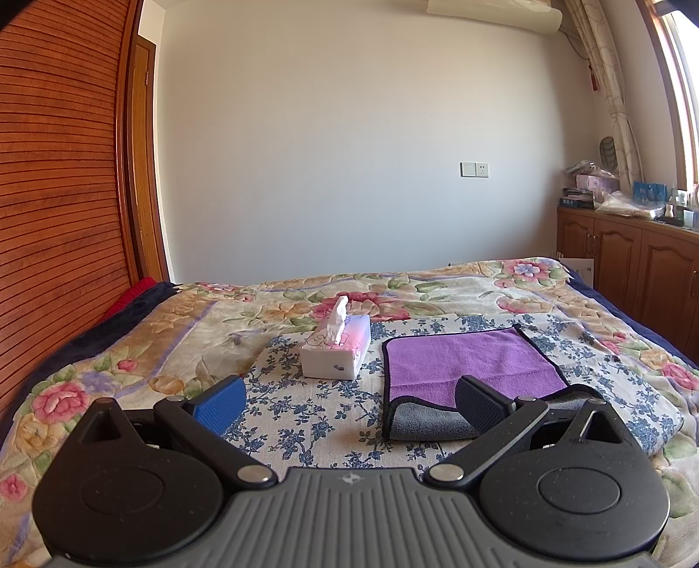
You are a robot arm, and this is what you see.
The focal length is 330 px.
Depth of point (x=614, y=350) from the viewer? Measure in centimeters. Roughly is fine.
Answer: 50
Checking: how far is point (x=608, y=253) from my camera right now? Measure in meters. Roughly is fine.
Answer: 1.23
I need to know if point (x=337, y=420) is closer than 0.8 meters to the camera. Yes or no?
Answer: yes
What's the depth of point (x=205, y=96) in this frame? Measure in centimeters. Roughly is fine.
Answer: 149
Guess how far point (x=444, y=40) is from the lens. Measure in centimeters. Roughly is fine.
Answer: 138
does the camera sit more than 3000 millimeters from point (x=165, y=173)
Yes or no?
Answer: no
